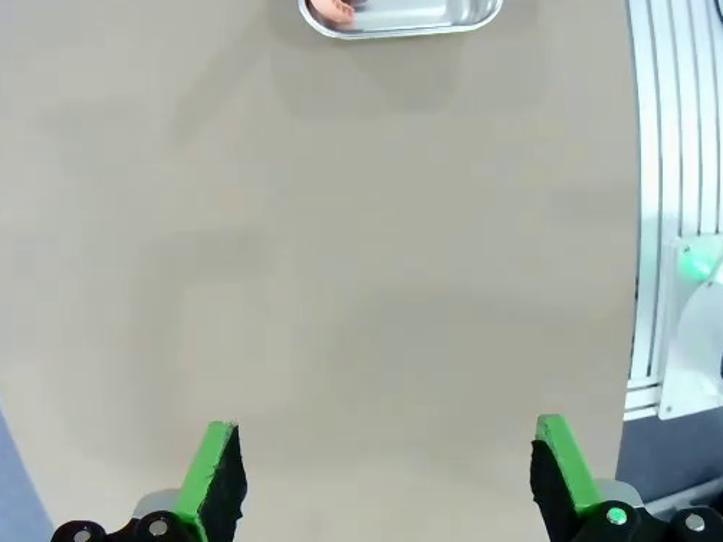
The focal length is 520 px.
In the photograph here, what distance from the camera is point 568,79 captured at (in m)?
0.355

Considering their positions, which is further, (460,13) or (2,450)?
(2,450)

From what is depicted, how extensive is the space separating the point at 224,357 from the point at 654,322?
0.491 meters

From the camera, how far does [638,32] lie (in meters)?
0.480

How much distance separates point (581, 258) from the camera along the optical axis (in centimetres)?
39.2

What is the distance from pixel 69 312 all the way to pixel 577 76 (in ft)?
1.473

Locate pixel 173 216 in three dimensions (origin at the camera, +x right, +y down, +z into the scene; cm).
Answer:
(-14.2, -4.2, 37.6)

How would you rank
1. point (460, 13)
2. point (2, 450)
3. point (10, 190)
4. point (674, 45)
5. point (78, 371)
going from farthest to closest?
point (2, 450) > point (674, 45) > point (78, 371) > point (10, 190) > point (460, 13)

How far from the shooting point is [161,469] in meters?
0.434

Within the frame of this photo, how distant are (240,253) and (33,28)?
259 mm

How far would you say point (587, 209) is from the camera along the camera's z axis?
381 millimetres

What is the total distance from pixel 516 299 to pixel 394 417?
0.140m

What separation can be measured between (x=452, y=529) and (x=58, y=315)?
0.413 meters

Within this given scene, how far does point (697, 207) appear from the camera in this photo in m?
0.529

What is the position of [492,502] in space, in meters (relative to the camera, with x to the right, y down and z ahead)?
(0.123, 0.220, 0.452)

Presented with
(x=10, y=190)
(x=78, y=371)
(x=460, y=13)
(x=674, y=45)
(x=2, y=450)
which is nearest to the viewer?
(x=460, y=13)

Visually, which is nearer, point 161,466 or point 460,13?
point 460,13

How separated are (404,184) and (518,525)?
351 millimetres

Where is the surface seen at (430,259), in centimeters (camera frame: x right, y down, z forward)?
(5.2, -0.9, 39.0)

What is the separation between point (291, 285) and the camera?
15.44 inches

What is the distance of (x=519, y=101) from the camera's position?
360mm

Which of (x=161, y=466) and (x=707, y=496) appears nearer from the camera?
(x=161, y=466)

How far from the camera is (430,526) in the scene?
1.503ft
